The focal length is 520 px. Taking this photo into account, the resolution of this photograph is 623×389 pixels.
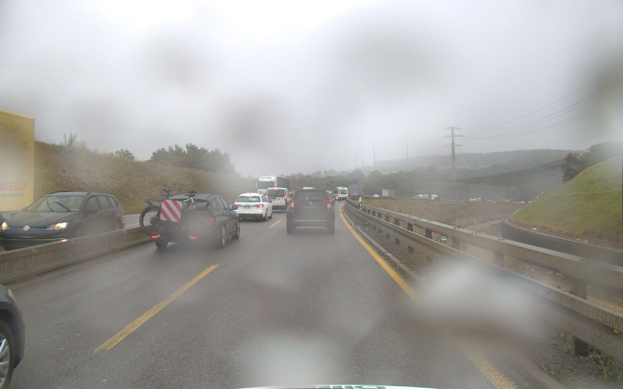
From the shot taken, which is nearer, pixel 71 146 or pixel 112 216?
pixel 112 216

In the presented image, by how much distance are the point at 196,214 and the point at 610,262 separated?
10057 millimetres

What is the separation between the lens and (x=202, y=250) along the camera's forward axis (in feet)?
41.6

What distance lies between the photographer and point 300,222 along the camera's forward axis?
18722 millimetres

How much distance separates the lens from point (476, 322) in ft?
18.8

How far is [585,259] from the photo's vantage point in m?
4.54

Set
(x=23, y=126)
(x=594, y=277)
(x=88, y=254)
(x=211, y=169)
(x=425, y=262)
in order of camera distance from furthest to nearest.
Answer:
1. (x=23, y=126)
2. (x=211, y=169)
3. (x=88, y=254)
4. (x=425, y=262)
5. (x=594, y=277)

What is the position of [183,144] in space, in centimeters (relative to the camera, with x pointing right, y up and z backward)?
(-318, 108, -1253)

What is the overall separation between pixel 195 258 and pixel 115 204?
7.14 ft

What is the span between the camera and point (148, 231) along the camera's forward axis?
1236 cm

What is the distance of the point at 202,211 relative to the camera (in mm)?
12771

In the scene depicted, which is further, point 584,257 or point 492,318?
point 492,318

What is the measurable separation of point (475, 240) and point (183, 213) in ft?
24.4

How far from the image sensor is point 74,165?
52.0 m

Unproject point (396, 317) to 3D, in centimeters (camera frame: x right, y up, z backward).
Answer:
(99, -150, -653)

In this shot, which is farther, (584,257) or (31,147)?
(31,147)

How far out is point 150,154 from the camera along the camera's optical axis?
12.4 meters

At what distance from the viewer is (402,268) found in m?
10.4

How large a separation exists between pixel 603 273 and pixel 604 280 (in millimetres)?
72

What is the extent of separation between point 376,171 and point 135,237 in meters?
12.6

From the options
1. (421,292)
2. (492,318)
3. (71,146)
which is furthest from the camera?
(71,146)

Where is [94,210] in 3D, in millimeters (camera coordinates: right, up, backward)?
(-5001, -421, -11796)

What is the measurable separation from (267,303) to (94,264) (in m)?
5.91
